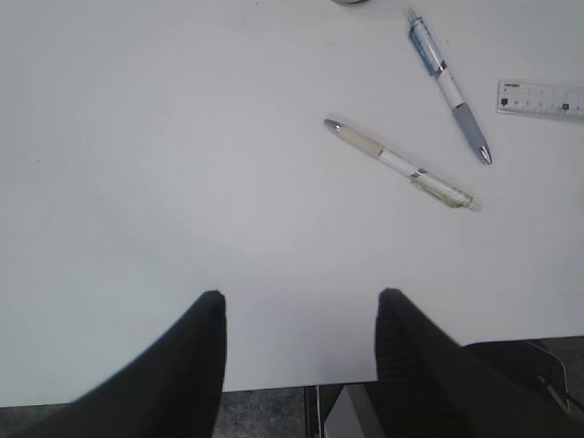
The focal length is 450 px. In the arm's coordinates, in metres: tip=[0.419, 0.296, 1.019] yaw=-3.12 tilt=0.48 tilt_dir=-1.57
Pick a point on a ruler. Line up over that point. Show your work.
Ruler: at (520, 98)
Where the gripper would land: (292, 275)
Offset right in the picture: about 0.192 m
Offset up in the picture: about 0.153 m
Picture right, in the arm's axes = (cos(yaw), sin(yaw)) = (cos(-3.12), sin(-3.12)) = (-1.000, -0.022)
Picture up, in the arm's axes = (-sin(yaw), cos(yaw)) = (0.022, -1.000)
Move = offset right * picture right + offset up * picture up = 0.192 * (-1.000, -0.022) + 0.153 * (0.022, -1.000) = (-0.189, -0.157) m
New position = tip + move = (0.419, 0.296) + (-0.189, -0.157) = (0.230, 0.139) m
Distance to move = sqrt((-0.189)^2 + (-0.157)^2) = 0.246 m
Lined up to begin with (within 0.02 m)? 0.246 >= 0.02, so no
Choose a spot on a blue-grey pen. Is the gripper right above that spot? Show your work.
Blue-grey pen: at (421, 36)
Where the gripper would land: (292, 275)
Offset right in the picture: about 0.106 m
Offset up in the picture: about 0.202 m
Picture right, in the arm's axes = (cos(yaw), sin(yaw)) = (cos(-3.12), sin(-3.12)) = (-1.000, -0.022)
Picture up, in the arm's axes = (-sin(yaw), cos(yaw)) = (0.022, -1.000)
Move = offset right * picture right + offset up * picture up = 0.106 * (-1.000, -0.022) + 0.202 * (0.022, -1.000) = (-0.102, -0.204) m
New position = tip + move = (0.419, 0.296) + (-0.102, -0.204) = (0.317, 0.092) m
Distance to move = sqrt((-0.102)^2 + (-0.204)^2) = 0.228 m
Lined up (within 0.02 m)? 0.228 >= 0.02, so no
